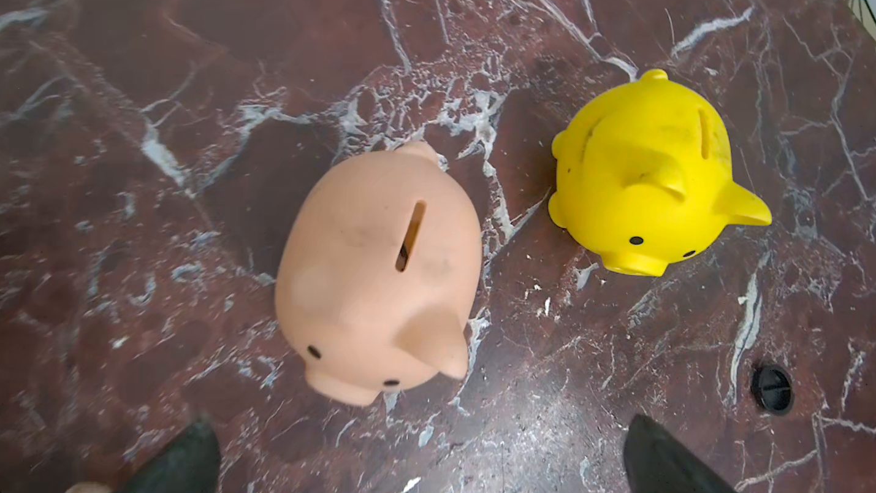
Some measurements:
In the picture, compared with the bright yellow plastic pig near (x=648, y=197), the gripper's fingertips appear lower.
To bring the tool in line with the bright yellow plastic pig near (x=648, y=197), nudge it right.
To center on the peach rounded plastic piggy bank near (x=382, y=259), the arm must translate left.
